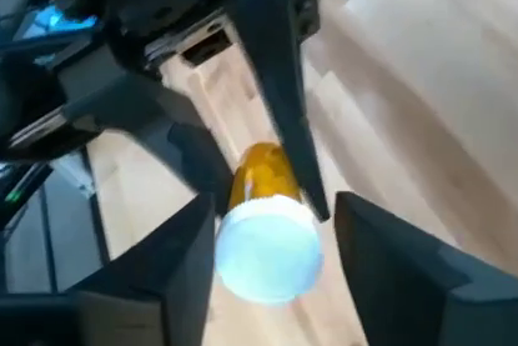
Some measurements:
* **wrist frame vert delta from the tool axis to the white cap:** 0.9 cm down
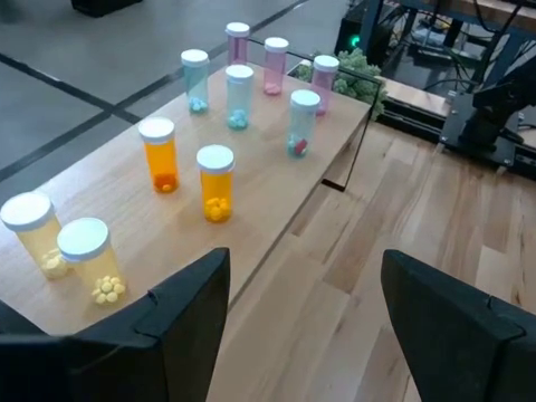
* **wrist frame vert delta from the tool axis to the pink bottle at (276, 44):** 8.6 cm up
